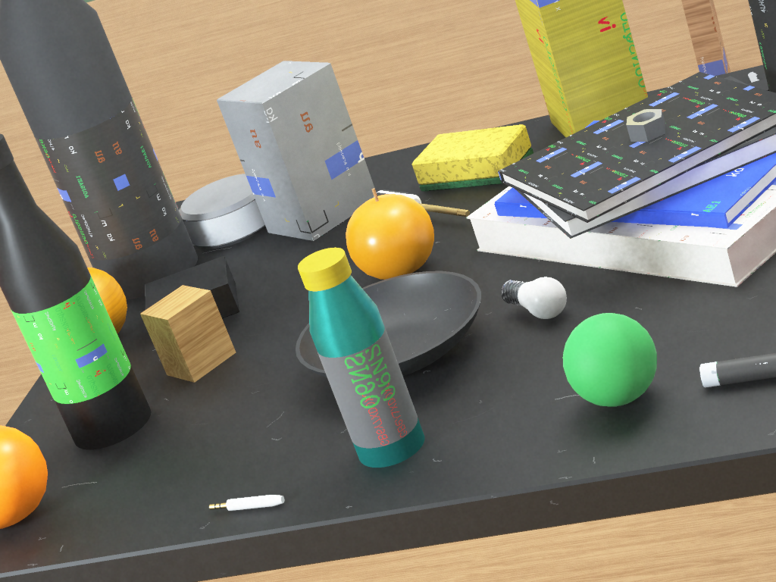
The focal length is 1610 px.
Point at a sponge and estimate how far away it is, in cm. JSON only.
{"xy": [470, 158], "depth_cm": 135.1}
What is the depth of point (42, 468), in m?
1.088
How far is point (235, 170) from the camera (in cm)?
376.9
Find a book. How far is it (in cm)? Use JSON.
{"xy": [637, 168], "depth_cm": 112.5}
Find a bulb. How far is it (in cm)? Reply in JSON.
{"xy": [536, 296], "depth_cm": 109.8}
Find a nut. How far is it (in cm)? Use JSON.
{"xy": [646, 125], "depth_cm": 115.6}
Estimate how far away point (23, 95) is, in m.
1.319
